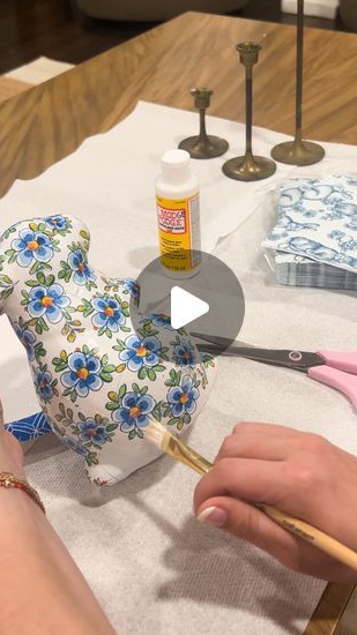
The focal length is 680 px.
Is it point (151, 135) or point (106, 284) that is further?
point (151, 135)

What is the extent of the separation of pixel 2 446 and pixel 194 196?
0.36 meters

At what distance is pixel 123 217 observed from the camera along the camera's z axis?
91 centimetres

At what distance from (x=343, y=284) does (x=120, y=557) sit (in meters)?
0.38

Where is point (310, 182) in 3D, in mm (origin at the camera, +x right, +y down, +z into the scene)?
(166, -170, 859)

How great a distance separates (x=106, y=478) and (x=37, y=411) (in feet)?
0.40

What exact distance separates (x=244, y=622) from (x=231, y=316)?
1.08 feet

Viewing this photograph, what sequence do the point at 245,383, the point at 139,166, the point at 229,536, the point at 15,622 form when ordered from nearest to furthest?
the point at 15,622
the point at 229,536
the point at 245,383
the point at 139,166

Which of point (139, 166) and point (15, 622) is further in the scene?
point (139, 166)

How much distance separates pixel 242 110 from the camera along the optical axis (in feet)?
3.70

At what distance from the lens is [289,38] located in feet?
4.25

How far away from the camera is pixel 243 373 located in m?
0.65

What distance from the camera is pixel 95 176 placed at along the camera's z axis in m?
0.99

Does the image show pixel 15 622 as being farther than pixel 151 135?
No

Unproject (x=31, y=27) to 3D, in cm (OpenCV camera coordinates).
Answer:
(-66, -131, 307)

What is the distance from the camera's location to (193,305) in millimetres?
713

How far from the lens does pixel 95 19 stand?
300 centimetres

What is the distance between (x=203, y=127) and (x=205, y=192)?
0.39 ft

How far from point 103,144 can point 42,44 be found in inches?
82.0

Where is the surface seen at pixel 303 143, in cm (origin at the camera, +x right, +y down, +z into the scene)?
(19, -26, 101)

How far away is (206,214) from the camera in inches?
35.7

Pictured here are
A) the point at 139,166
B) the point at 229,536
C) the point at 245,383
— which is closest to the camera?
the point at 229,536

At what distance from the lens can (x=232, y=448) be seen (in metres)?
0.47
